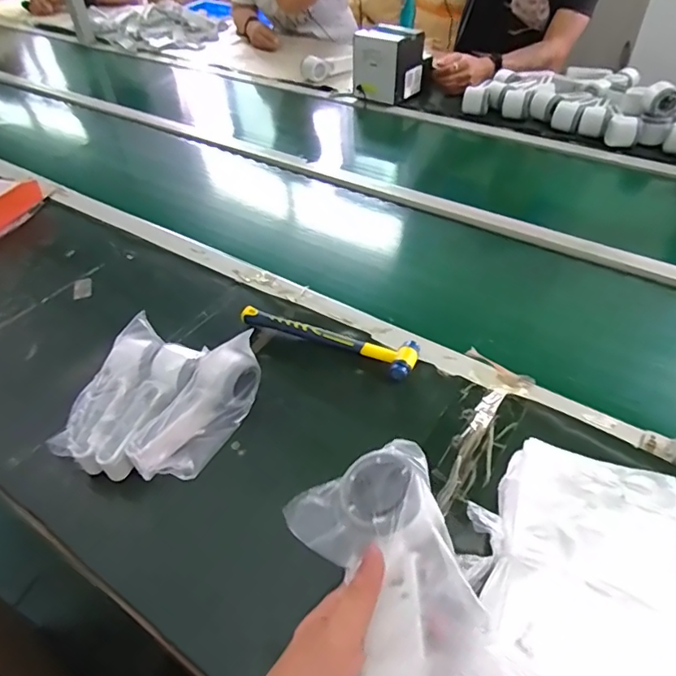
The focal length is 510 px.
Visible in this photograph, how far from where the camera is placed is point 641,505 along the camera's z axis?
0.441 metres

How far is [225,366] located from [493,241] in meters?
0.753

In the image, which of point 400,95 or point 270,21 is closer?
point 400,95

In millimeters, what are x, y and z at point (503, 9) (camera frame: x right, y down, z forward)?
(470, -932, 1452)

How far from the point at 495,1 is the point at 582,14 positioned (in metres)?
0.245

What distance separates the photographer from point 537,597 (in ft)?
1.261

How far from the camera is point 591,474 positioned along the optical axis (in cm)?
45.6

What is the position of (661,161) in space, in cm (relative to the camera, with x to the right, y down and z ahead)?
(62.0, -33.8, 97.7)

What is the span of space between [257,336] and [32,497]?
0.317 metres

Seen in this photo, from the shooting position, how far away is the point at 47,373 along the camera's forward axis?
2.249 feet

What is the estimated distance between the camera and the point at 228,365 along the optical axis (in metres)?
0.555

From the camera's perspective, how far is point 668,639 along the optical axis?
0.381 m

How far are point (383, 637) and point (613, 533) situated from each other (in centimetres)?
23.6

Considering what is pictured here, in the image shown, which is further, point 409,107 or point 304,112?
point 304,112

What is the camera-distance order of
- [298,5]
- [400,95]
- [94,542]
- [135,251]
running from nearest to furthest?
1. [94,542]
2. [135,251]
3. [400,95]
4. [298,5]

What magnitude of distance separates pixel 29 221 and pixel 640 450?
101.7 cm

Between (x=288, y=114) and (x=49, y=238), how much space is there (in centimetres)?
114.9

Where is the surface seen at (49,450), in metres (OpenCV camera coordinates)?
(-0.321, 0.125, 0.566)

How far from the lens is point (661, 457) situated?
1.751 ft

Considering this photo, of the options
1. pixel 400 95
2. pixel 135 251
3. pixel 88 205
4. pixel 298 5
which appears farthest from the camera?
pixel 298 5

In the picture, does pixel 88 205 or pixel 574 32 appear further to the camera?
pixel 574 32

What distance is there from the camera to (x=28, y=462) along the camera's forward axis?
1.847 feet

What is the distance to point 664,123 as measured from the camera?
102.7 cm
